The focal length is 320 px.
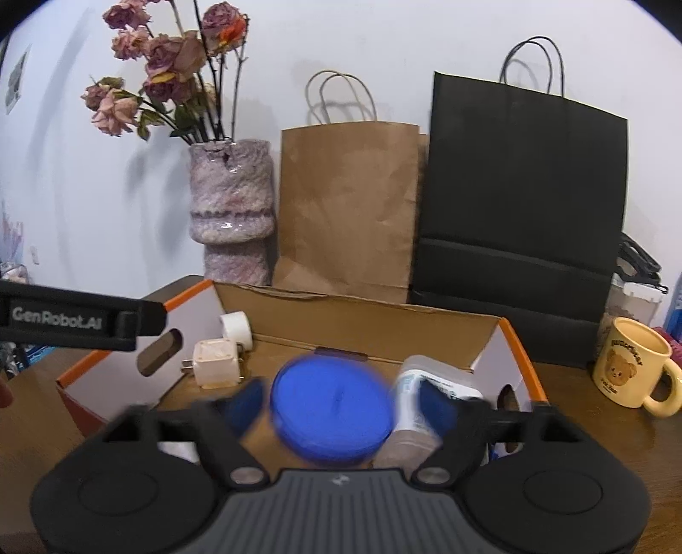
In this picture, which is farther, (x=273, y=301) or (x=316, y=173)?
(x=316, y=173)

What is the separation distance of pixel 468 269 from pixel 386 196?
137 mm

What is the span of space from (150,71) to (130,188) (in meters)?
0.438

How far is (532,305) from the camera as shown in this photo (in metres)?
0.327

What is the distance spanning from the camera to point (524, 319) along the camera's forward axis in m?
0.335

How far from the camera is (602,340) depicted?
0.306 metres

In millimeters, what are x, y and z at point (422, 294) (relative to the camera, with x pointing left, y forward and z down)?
(-94, 367, -16)

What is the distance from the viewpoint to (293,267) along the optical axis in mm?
467

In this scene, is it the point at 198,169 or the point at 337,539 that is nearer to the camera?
the point at 337,539

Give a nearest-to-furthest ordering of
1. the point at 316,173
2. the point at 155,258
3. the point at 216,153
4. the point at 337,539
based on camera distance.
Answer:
the point at 337,539
the point at 216,153
the point at 316,173
the point at 155,258

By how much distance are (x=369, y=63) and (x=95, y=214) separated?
79.9 centimetres

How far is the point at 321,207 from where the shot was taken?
41.7cm

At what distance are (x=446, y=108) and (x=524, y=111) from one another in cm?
9.0

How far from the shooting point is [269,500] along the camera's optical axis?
4.8 centimetres

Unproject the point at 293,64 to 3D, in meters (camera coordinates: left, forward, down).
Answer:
(0.078, 0.394, -0.390)

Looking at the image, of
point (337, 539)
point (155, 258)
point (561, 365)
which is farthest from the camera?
point (155, 258)

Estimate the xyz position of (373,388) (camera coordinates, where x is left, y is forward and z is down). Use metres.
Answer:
(-0.014, 0.139, 0.036)

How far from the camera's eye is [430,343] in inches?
12.54

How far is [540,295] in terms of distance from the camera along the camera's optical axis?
12.58 inches

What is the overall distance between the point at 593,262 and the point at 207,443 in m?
0.399

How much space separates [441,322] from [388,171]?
0.662 feet

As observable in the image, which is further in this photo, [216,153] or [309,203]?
[309,203]

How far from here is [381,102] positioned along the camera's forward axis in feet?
1.275
